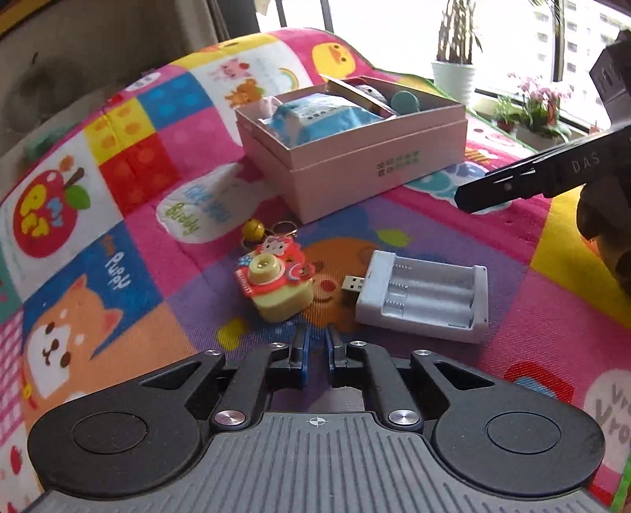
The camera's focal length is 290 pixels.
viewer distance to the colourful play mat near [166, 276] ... 0.230m
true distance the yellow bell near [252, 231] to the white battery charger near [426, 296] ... 0.141m
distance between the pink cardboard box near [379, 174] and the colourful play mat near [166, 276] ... 0.204m
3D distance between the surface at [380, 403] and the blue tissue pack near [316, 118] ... 0.220m
